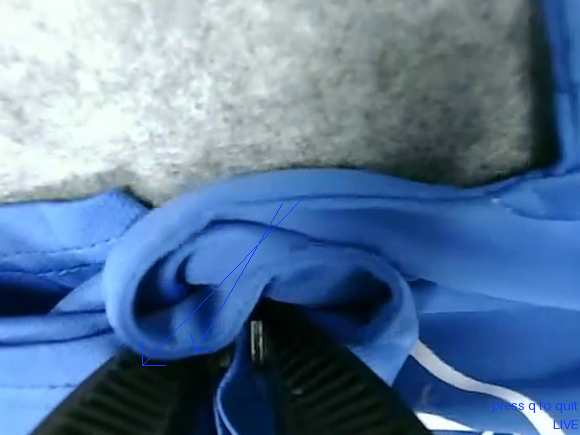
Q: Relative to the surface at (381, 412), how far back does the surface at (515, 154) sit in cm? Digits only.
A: 3.0
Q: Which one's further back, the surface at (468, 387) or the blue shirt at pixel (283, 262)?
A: surface at (468, 387)
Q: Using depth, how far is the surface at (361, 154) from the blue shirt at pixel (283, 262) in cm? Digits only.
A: 2.9
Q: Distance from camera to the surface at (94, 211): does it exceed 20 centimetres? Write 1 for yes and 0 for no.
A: 0
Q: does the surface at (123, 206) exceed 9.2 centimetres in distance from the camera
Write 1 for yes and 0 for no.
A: 1
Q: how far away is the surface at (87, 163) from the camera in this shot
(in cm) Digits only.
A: 11.3
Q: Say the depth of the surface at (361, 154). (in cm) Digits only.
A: 11.6
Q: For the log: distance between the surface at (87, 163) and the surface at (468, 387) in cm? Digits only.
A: 11.7
